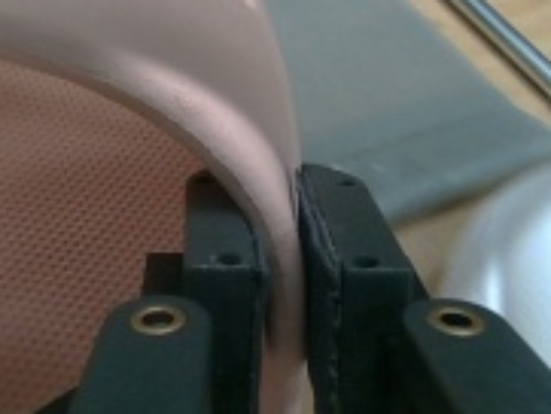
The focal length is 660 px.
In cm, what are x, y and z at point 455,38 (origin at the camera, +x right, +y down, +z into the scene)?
(7.5, -7.1, 28.6)

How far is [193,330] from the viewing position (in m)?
0.070

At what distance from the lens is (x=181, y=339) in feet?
0.224

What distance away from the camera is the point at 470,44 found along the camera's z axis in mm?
287

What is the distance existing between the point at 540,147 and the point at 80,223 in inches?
7.09

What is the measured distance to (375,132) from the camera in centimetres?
23.6

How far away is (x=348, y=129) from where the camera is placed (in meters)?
0.234

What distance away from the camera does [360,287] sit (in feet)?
0.258

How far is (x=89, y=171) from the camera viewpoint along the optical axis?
13.2cm

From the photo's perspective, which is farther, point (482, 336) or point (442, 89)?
point (442, 89)

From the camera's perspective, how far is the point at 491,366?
0.221 feet

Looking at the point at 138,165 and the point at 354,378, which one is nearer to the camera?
the point at 354,378

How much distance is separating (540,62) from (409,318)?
0.770ft

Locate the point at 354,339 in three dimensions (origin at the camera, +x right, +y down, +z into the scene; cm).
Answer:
(0.9, 1.6, 7.8)

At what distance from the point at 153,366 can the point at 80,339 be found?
4.8cm

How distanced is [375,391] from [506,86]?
22.2 cm

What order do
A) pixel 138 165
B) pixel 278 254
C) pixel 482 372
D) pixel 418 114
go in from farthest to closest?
pixel 418 114 → pixel 138 165 → pixel 278 254 → pixel 482 372

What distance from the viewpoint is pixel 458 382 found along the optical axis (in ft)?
0.214

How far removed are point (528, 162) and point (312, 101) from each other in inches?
3.11

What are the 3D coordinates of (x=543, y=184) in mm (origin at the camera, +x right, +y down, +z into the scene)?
(68, -6, 174)

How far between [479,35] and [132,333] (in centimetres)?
26.1

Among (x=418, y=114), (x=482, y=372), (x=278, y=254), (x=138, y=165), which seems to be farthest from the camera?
(x=418, y=114)

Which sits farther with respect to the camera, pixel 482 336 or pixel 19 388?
pixel 19 388
